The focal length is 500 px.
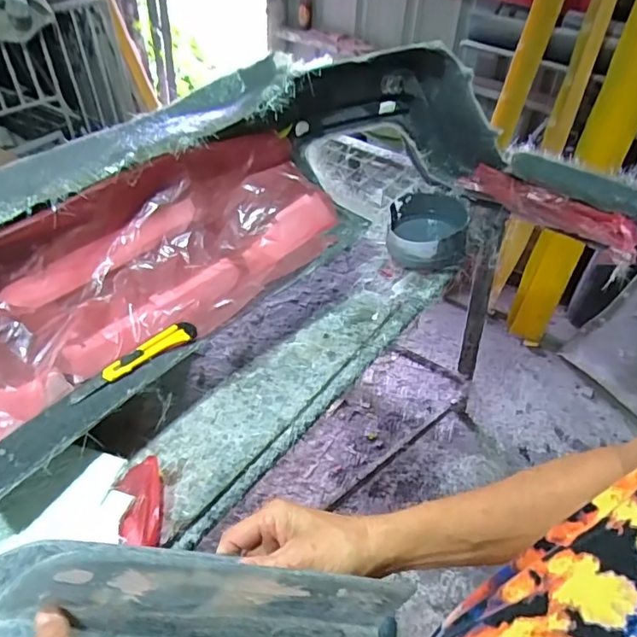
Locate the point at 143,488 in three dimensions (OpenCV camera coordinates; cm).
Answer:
(-23.6, 22.9, 67.4)

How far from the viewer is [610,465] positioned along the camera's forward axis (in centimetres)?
39.0

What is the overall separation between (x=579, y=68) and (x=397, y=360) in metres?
1.160

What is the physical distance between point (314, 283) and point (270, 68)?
1.352 ft

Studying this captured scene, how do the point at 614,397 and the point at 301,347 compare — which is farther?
the point at 614,397

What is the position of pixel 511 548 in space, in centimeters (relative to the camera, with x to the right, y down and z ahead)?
(15.0, 17.8, 39.1)

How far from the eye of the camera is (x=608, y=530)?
0.868ft

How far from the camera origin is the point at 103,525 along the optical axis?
24.72 inches

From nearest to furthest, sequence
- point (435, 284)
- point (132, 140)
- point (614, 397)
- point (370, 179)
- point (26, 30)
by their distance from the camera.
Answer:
point (132, 140)
point (435, 284)
point (370, 179)
point (26, 30)
point (614, 397)

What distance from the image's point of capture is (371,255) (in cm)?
111.1

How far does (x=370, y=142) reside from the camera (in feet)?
4.583

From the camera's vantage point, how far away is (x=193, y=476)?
73.0cm

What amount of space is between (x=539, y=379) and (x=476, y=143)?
104.3 centimetres

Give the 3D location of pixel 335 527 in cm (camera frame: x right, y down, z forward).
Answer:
(1.3, 15.9, 38.3)

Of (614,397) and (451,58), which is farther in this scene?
(614,397)

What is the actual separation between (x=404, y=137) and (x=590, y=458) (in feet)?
3.144

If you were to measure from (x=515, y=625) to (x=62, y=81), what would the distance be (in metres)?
2.033

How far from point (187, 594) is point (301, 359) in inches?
23.03

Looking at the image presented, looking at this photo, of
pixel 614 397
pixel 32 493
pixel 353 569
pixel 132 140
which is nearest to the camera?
pixel 353 569

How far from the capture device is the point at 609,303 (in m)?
1.706

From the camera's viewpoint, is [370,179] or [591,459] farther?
[370,179]

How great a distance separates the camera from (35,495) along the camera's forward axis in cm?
66.0

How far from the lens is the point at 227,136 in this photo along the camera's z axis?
88.9 centimetres
